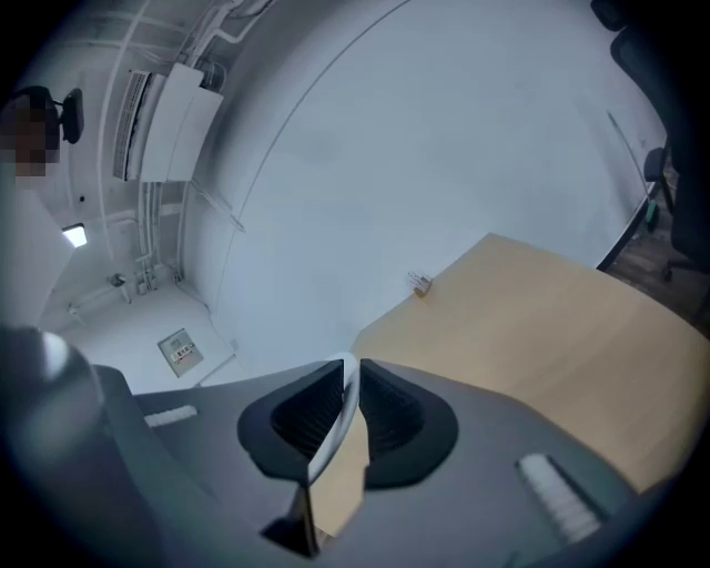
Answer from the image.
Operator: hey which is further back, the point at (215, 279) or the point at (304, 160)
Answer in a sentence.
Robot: Ranking the point at (215, 279) and the point at (304, 160) by depth, the farther comes out as the point at (215, 279).
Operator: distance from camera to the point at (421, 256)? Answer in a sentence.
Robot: Looking through the camera, the point at (421, 256) is about 837 millimetres away.
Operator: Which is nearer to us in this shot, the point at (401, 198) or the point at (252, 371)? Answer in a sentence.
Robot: For the point at (401, 198) versus the point at (252, 371), closer to the camera is the point at (401, 198).
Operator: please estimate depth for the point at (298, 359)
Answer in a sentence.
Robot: Relative to the camera, the point at (298, 359) sits at a depth of 1436 millimetres.
